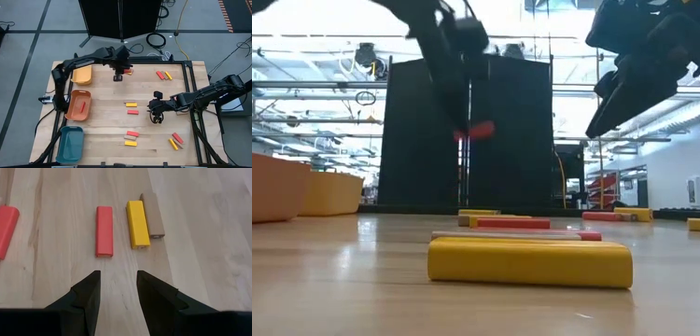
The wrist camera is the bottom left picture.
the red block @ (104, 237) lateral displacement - 12mm to the left.
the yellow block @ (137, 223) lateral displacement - 36mm to the right.
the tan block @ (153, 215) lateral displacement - 63mm to the right.
